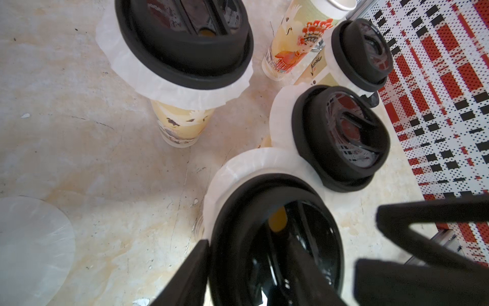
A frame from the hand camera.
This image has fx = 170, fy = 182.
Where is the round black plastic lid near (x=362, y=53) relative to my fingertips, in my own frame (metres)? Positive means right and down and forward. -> [0.12, -0.09, 0.14]
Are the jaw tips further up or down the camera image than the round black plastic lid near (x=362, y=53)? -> down
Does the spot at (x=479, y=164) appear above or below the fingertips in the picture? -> above
